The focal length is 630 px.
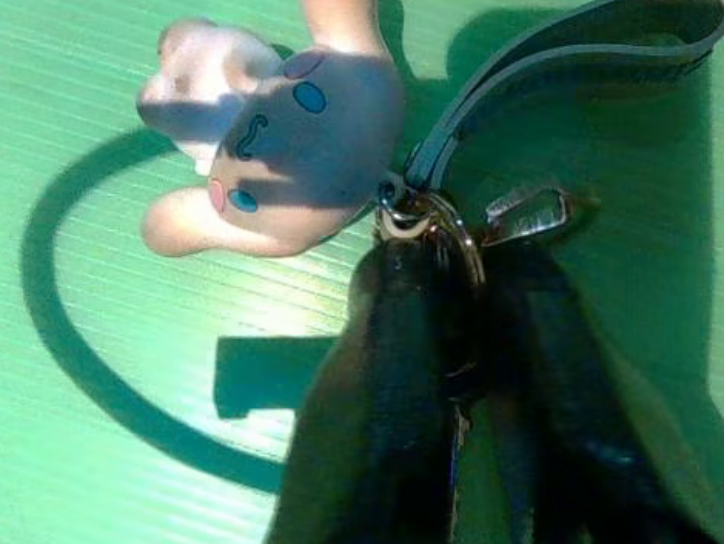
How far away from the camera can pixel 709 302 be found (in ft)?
0.322

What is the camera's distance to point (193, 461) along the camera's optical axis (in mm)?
104

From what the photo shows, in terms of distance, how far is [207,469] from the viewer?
4.08 inches

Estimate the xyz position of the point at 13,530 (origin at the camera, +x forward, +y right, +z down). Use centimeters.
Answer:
(10.8, -5.6, 4.2)

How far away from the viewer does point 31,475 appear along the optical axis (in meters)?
0.107

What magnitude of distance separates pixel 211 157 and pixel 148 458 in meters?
0.050

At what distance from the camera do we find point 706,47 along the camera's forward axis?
0.101m

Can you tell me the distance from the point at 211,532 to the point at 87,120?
0.070 m

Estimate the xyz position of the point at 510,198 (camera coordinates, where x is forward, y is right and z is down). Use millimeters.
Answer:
(95, 23, -12)

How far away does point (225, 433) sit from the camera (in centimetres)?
10.4

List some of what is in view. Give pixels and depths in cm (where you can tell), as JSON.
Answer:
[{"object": "white plush charm", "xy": [274, 145], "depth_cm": 9.5}, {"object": "metal ring", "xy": [421, 224]}]

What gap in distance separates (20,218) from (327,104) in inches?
2.19

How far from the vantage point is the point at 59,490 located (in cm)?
10.7

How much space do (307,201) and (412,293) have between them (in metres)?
0.023

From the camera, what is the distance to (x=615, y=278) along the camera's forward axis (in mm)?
97
